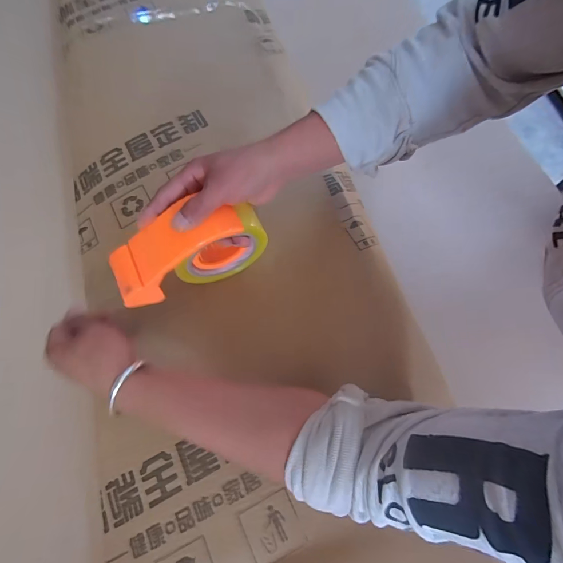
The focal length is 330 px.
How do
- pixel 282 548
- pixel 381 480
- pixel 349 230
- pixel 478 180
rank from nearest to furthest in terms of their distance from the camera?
pixel 381 480
pixel 282 548
pixel 349 230
pixel 478 180

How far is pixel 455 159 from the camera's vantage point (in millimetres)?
584

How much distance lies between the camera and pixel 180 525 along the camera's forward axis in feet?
1.154

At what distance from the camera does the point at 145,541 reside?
35.2cm

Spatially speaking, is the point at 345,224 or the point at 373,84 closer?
the point at 373,84

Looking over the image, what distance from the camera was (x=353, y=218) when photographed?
0.486 m

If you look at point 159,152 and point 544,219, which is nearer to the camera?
point 159,152

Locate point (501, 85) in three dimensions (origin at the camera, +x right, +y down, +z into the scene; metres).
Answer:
(0.210, -0.187, 0.317)

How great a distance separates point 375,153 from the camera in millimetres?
358

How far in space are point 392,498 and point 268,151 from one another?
0.326 meters

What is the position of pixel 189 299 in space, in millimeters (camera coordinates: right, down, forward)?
(-122, 24, 441)

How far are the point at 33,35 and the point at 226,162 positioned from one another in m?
1.051

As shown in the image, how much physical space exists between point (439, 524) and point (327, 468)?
88 millimetres

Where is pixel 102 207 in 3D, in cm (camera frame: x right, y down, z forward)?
(-26.9, -11.1, 49.8)

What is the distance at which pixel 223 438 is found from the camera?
31.5 centimetres

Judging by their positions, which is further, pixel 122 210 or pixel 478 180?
pixel 478 180

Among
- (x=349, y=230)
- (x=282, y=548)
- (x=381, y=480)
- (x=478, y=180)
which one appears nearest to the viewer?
(x=381, y=480)

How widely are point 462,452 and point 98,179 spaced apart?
574 millimetres

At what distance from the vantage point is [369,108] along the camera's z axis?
33.7 centimetres

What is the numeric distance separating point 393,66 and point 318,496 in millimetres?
413

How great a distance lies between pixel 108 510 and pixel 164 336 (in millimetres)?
198

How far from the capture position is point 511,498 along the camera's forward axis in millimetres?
204

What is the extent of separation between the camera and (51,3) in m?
0.877
